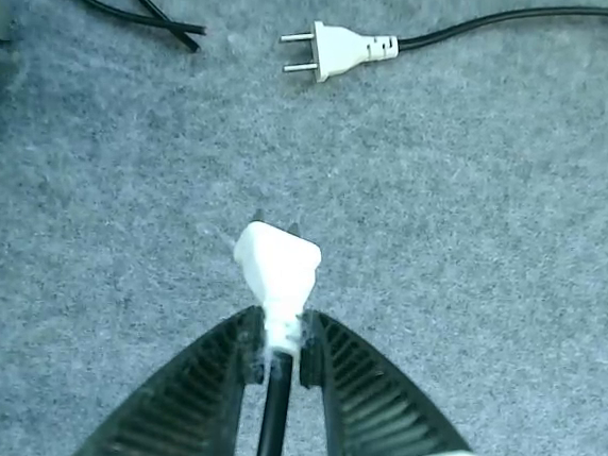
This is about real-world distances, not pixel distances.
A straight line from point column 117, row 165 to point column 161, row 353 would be 89 millimetres long.
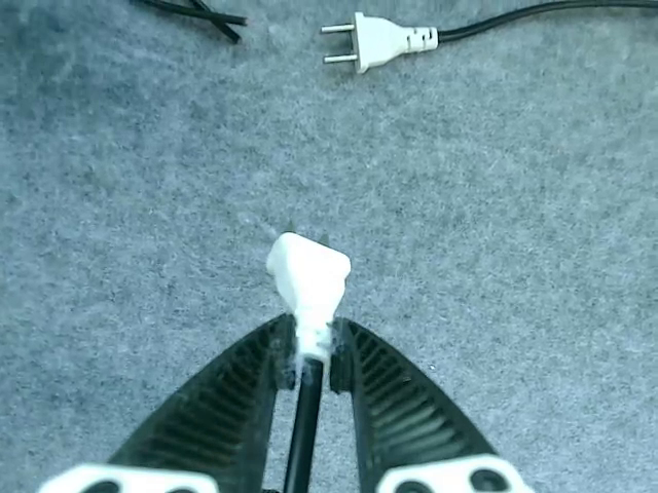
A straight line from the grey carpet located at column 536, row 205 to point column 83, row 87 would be 215 millimetres long.
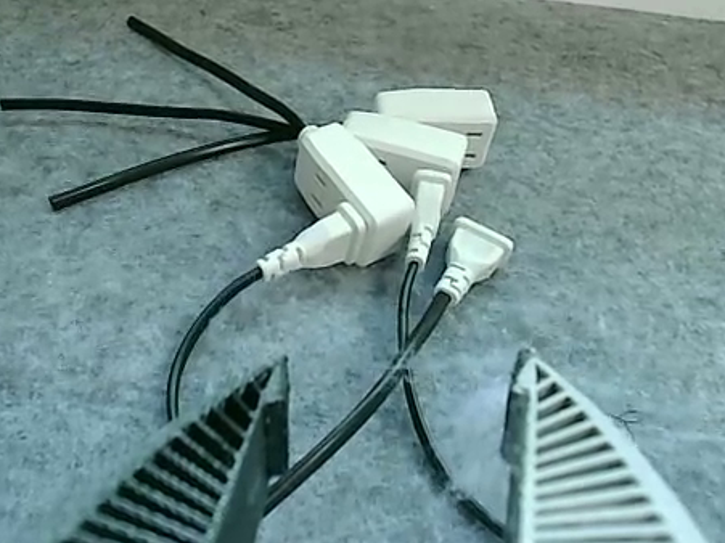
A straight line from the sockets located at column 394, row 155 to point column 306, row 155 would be 32 millimetres long.
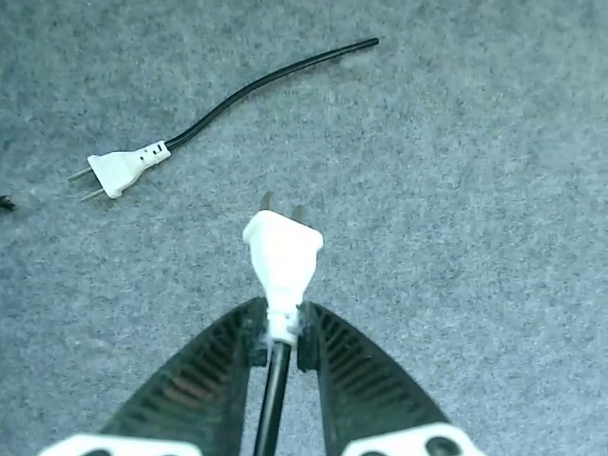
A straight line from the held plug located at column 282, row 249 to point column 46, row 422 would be 209 millimetres long.
